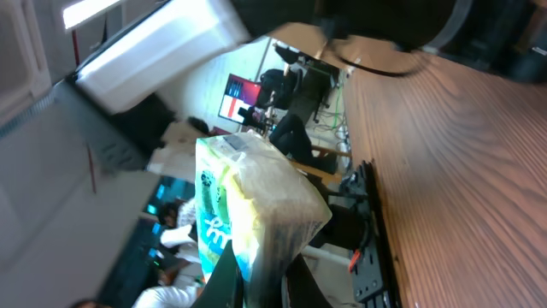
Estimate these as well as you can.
what is distance of the spot at pixel (431, 95) to the camera
about 0.44 meters
How far into the scene is the spot at pixel (107, 33), counting from the camera?
about 2.96 meters
The spot at pixel (227, 61) is how far from the camera?
about 4.25 meters
Depth reading at the spot at pixel (46, 29)?
about 2.19 meters
How far away does the spot at pixel (205, 89) sit from the point where this was shot?
about 4.27 meters
quick check: the spot at pixel (86, 236) or the spot at pixel (516, 244) closer to cam?
the spot at pixel (516, 244)
